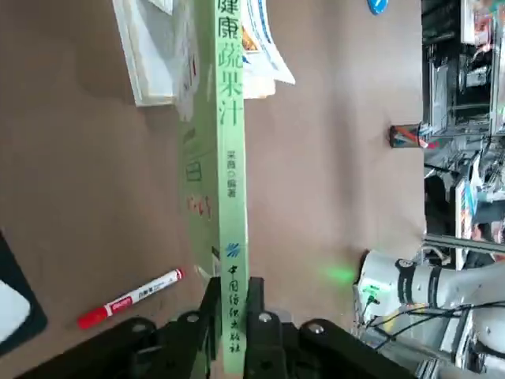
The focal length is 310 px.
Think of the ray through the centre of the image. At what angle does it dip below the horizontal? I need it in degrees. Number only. 44
